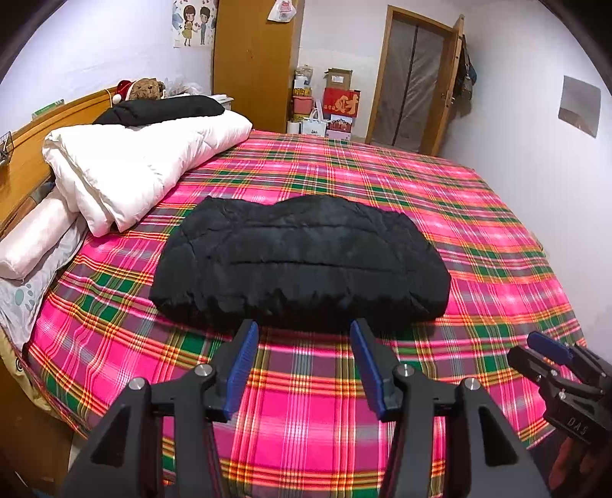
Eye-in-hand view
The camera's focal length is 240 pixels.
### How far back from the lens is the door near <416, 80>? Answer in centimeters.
Approximately 209.3 cm

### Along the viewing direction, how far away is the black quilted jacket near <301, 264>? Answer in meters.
Approximately 0.332 m

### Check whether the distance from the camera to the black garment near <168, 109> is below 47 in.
Yes

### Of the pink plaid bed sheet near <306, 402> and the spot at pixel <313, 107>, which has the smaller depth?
The pink plaid bed sheet near <306, 402>

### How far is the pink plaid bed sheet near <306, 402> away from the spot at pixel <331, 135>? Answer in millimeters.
Approximately 2724 mm

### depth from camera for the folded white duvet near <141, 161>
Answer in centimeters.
Approximately 51.2 cm

